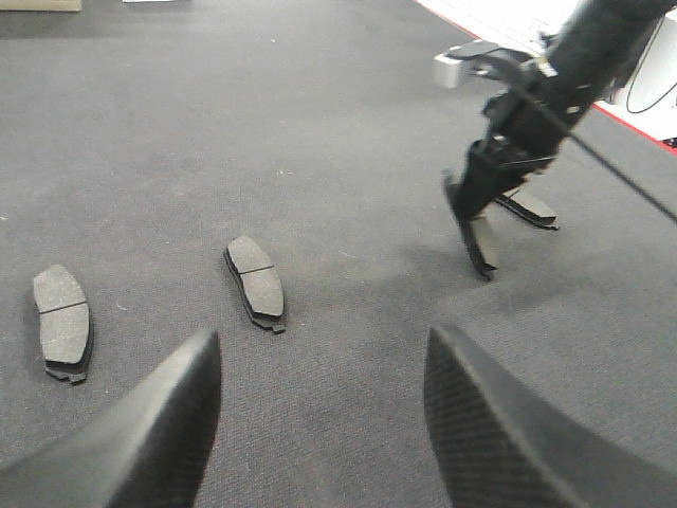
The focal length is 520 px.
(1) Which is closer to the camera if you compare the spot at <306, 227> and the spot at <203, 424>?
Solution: The spot at <203, 424>
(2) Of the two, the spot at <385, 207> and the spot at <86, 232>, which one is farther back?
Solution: The spot at <385, 207>
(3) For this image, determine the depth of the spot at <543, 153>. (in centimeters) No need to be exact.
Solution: 44 centimeters
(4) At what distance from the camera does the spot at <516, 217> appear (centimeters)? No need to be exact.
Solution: 61 centimeters
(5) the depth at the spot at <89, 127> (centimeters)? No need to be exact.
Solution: 62 centimeters
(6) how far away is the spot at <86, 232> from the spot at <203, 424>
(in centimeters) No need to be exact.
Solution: 43 centimeters
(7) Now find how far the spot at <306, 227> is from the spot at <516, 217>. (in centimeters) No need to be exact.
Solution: 25 centimeters
